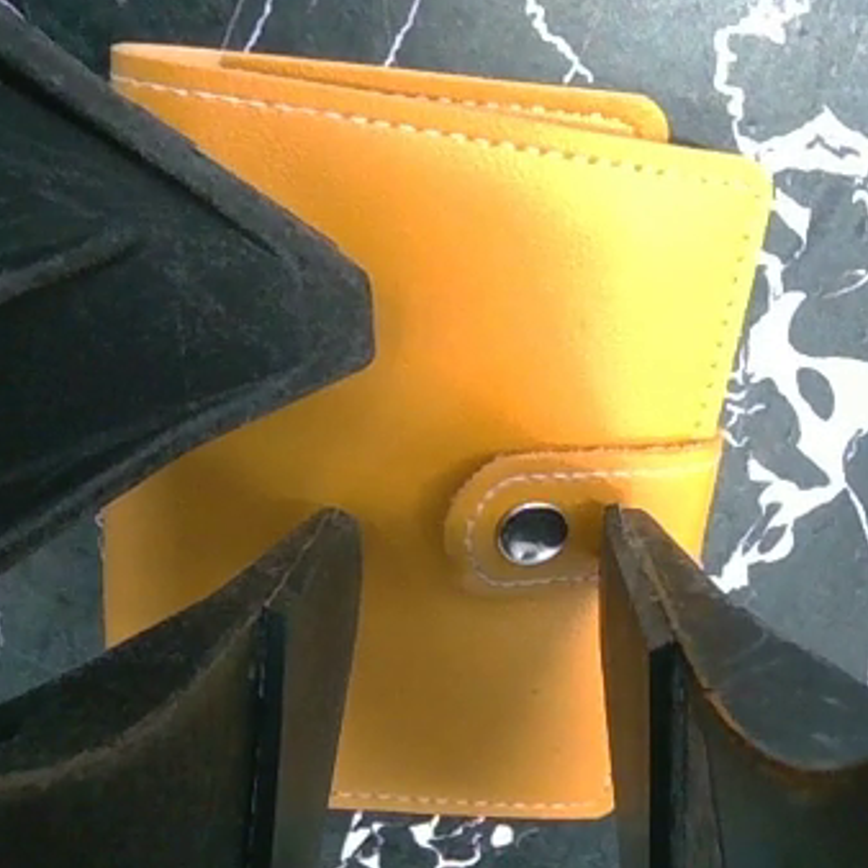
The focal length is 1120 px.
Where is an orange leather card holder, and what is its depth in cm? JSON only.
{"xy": [548, 234], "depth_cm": 13.8}
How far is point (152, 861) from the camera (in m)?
0.066
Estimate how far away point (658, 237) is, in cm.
14.0
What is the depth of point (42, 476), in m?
0.106
